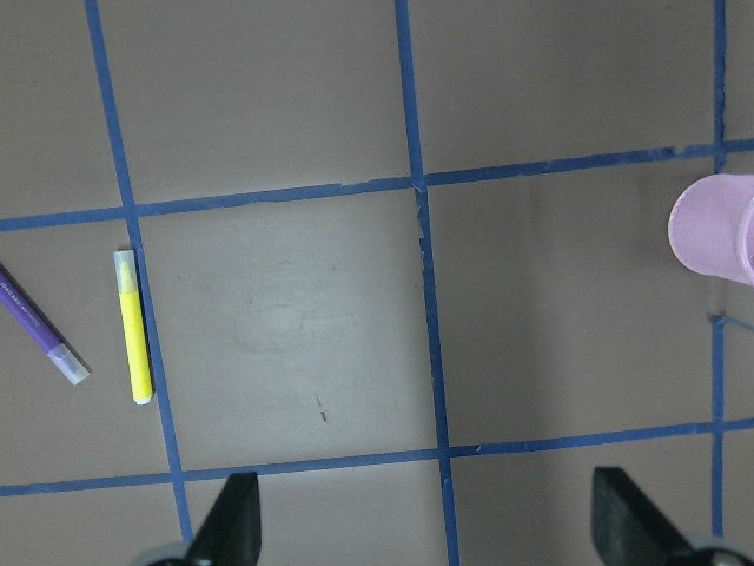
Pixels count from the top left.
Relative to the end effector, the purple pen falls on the left.
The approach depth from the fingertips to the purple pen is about 30 cm.
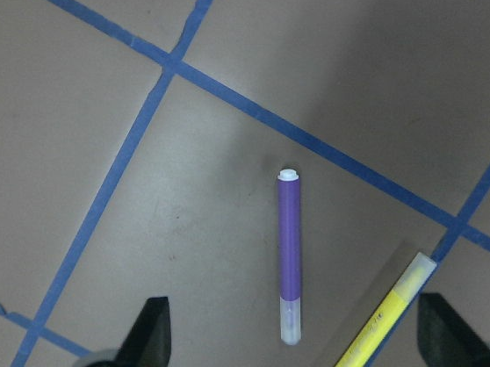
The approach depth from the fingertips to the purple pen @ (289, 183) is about 13 cm.
